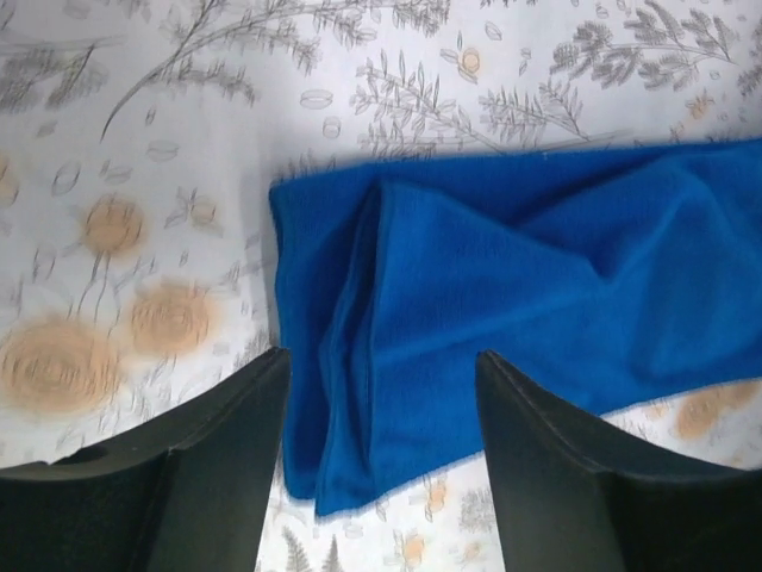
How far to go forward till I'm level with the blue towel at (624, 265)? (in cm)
7.9
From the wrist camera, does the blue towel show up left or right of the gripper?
right
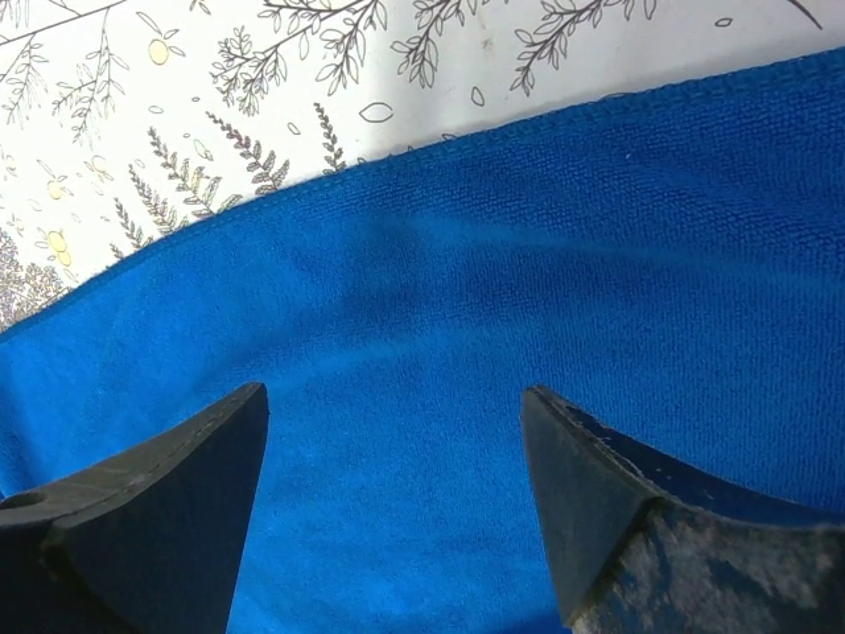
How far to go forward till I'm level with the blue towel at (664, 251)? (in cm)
2.3
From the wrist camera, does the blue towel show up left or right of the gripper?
right
